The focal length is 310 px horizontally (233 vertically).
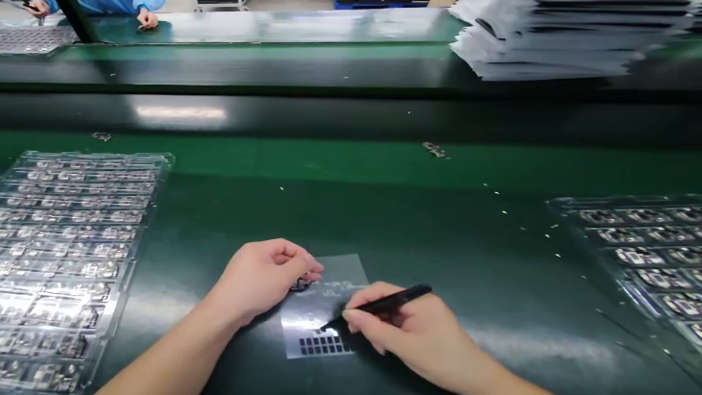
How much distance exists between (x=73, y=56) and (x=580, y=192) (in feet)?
4.348

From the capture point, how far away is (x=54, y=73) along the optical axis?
2.485 ft

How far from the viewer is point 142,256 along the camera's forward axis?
35.9 centimetres

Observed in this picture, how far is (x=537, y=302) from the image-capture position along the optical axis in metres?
0.447

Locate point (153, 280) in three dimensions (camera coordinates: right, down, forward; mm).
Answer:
(-233, 137, 351)

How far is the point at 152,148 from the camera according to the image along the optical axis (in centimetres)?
47.3

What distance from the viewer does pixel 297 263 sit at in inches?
13.81

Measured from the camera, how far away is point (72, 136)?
1.494ft

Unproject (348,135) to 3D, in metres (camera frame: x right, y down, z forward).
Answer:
(-0.002, -0.166, 0.637)

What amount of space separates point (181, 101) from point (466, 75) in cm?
72.9

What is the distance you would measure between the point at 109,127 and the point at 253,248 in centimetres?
47.5

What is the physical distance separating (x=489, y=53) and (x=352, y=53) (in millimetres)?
305

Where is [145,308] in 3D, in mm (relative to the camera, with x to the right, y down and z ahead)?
(-230, 172, 337)

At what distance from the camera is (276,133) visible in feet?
1.901

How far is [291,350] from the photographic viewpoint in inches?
13.91

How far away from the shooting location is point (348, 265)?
42.5cm

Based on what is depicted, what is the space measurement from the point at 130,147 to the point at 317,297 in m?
0.440
